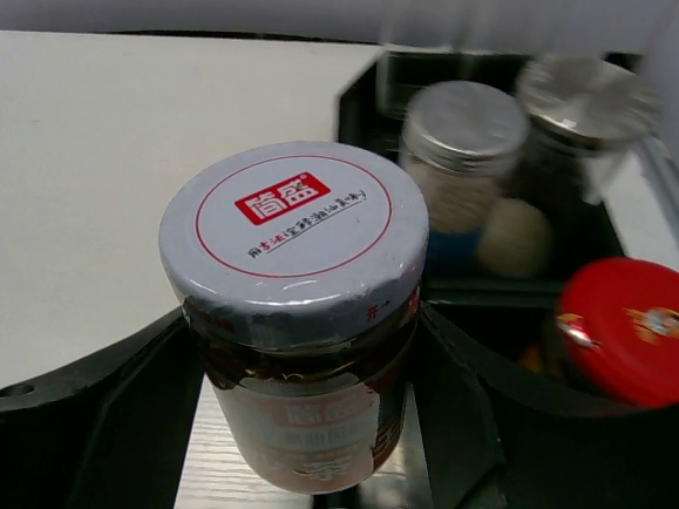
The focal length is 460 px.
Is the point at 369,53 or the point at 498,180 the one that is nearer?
the point at 498,180

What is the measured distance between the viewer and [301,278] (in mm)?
89

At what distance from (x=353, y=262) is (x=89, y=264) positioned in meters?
0.328

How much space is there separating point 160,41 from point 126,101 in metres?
0.117

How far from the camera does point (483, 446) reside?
0.078 metres

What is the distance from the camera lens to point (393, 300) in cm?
9.4

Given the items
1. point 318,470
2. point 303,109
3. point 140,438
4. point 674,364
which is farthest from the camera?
point 303,109

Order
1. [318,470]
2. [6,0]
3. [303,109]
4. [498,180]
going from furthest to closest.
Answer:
[6,0]
[303,109]
[498,180]
[318,470]

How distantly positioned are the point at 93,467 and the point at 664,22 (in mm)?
656

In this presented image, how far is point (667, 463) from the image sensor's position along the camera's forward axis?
4.2 cm

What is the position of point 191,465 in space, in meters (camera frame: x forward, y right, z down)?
(0.268, -0.088, 0.126)

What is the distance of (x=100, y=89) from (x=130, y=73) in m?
0.040

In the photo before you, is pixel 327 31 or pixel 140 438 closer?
pixel 140 438

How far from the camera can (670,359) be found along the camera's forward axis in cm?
16.5

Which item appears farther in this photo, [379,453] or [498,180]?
[498,180]

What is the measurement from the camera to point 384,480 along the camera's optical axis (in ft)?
0.872

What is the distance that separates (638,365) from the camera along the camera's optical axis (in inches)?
6.43

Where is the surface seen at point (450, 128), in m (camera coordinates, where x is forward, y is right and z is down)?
(0.222, 0.053, -0.061)

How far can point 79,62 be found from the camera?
1.700 feet

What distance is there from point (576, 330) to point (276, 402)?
0.405 feet

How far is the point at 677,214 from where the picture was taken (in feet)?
1.379

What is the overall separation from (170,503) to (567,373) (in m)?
0.151

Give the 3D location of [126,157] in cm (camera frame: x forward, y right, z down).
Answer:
(42.6, -20.1, -9.1)
